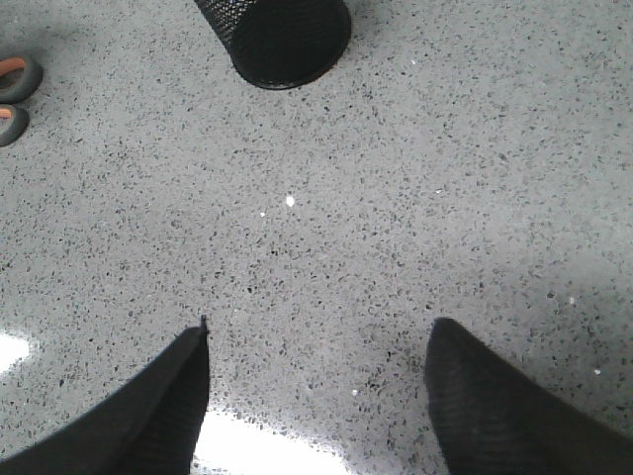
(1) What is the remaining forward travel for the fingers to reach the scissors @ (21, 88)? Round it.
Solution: Something like 28 cm.
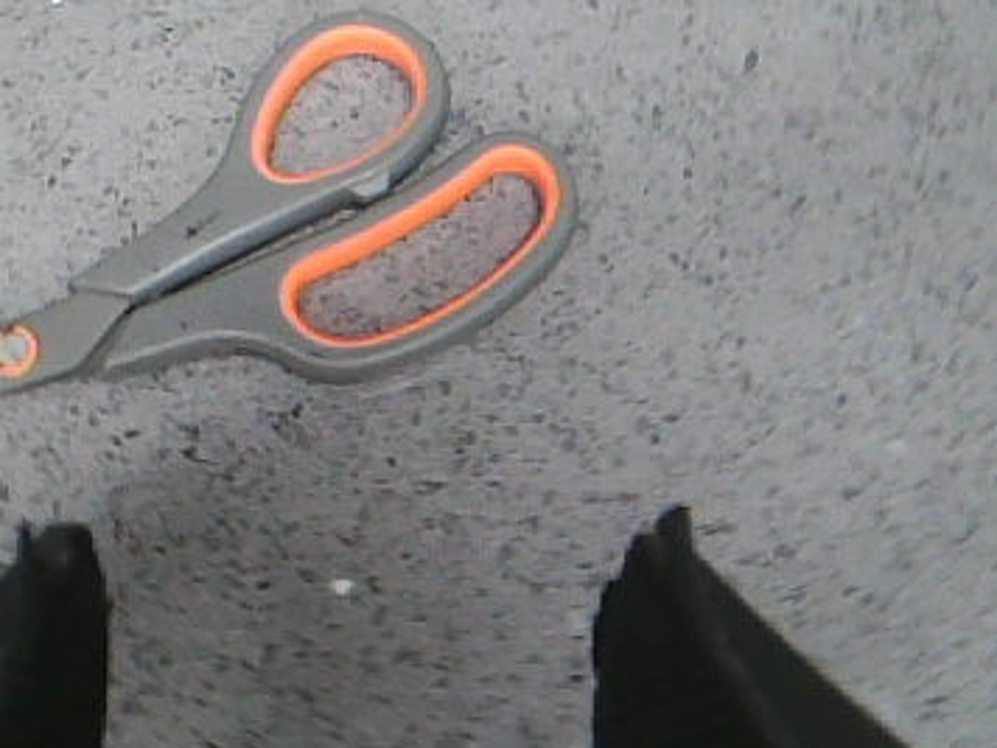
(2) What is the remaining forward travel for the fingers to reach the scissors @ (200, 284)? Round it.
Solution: Something like 17 cm.
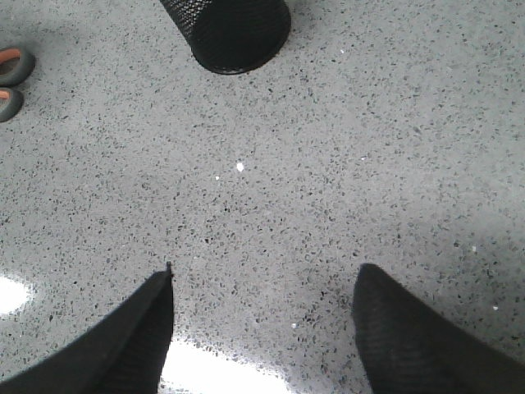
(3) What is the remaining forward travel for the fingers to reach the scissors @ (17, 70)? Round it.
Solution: Something like 28 cm.
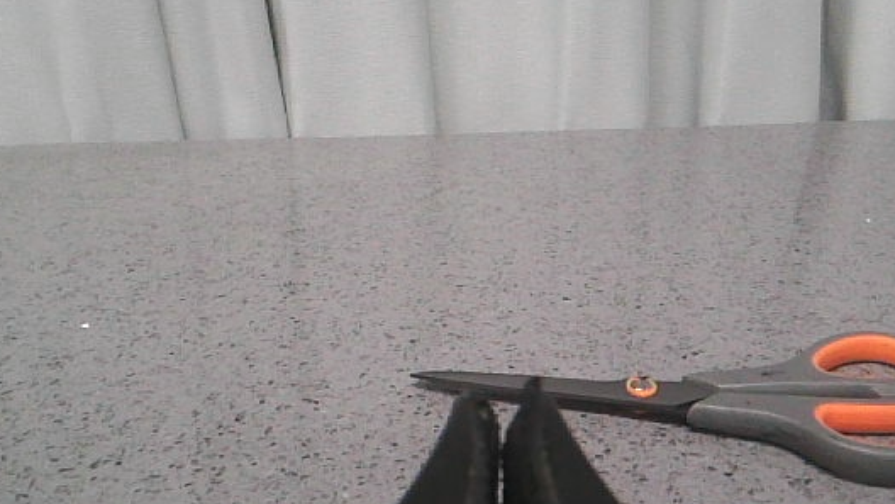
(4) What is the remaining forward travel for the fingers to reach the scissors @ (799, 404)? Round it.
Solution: Something like 14 cm.
